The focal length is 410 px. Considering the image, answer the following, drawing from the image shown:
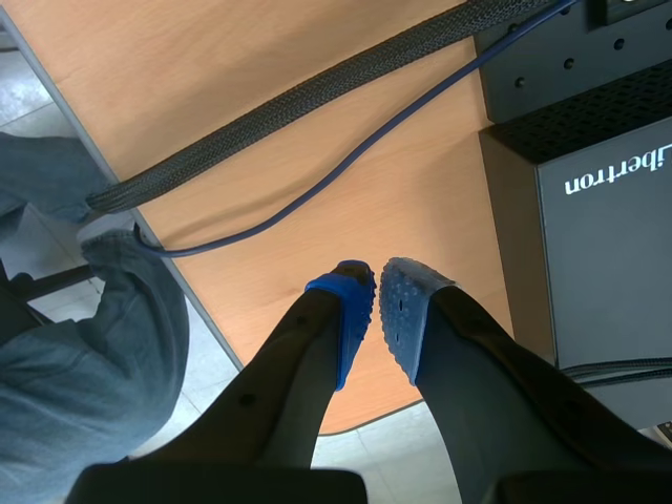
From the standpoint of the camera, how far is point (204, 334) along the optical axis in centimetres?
119.5

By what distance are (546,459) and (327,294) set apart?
0.190 feet

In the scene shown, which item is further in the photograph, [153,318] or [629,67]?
[153,318]

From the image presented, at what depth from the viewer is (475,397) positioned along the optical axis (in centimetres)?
8.2

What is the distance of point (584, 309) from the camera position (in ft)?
0.823

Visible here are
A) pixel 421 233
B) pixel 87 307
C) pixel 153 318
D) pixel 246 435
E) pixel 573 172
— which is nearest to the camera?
pixel 246 435

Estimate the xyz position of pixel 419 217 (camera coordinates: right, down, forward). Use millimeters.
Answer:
(58, -30, 298)

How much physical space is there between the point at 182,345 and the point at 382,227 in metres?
0.654

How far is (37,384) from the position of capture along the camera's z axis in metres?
0.649

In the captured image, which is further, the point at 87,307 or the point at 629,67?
the point at 87,307

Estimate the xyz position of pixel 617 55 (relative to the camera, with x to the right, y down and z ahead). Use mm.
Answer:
(170, -125, 249)

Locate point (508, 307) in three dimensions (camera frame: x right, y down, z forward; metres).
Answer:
(0.142, 0.039, 0.345)

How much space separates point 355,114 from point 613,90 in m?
0.155

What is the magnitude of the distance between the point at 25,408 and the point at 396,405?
589mm

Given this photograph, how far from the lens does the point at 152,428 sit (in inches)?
27.81

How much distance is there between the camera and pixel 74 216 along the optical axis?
2.918 feet

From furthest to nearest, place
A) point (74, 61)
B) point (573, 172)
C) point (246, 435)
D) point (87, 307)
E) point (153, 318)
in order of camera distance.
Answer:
point (87, 307)
point (153, 318)
point (74, 61)
point (573, 172)
point (246, 435)

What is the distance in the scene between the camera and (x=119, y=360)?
71.1 cm

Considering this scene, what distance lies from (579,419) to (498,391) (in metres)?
0.015

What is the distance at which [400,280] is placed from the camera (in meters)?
0.117

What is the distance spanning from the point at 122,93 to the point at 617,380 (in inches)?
13.09

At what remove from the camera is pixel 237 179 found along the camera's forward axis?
0.894 ft

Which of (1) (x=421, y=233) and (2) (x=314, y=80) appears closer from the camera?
(2) (x=314, y=80)
